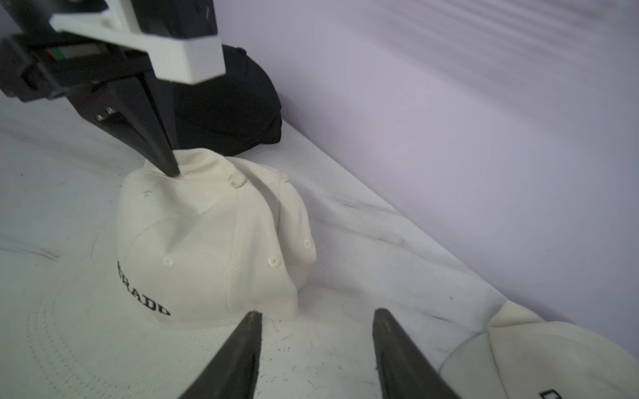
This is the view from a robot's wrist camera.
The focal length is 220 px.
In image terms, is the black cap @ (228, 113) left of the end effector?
yep

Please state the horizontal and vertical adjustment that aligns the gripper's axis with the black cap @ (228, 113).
left 0.137 m and up 0.039 m

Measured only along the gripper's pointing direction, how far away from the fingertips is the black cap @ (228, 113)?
~0.295 m

